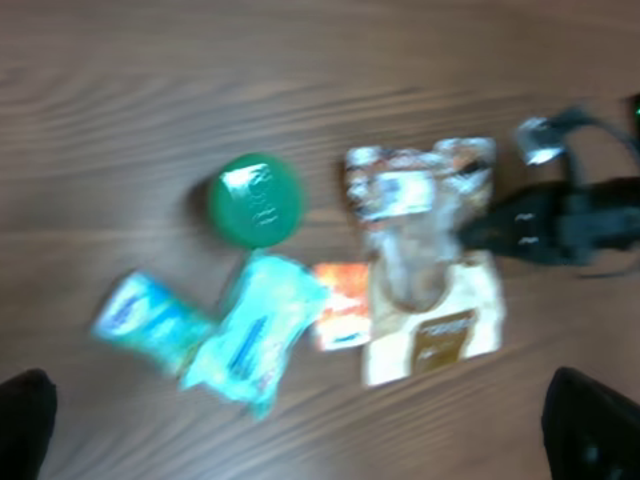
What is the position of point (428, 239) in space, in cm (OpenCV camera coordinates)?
(10.2, -0.1, 42.1)

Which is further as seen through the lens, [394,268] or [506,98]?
[506,98]

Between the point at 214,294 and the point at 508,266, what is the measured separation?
326 mm

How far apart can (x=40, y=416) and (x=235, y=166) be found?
0.219m

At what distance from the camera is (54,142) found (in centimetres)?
31.3

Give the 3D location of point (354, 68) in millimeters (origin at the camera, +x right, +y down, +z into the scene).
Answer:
(32, -165, 421)

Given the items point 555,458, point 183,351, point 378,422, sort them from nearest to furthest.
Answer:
point 555,458 < point 183,351 < point 378,422

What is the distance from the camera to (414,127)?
0.448 metres

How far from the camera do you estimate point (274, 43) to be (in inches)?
15.29

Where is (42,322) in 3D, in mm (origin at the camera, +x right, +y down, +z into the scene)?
(-209, 62, 307)

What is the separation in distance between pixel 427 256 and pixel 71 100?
33.3cm

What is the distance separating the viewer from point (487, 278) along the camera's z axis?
465mm

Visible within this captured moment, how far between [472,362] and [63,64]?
472 mm

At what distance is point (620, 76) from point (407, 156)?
35.8 centimetres

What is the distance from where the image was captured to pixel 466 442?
467mm

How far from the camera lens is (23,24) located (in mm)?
306

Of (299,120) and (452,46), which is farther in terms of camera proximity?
(452,46)

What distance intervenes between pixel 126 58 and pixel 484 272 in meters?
0.393

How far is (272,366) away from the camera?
1.121ft

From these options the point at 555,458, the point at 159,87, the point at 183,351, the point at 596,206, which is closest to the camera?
the point at 555,458

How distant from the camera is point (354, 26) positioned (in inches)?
16.63

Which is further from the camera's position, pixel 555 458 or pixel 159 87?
pixel 159 87

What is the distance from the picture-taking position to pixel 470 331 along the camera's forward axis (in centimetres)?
46.0
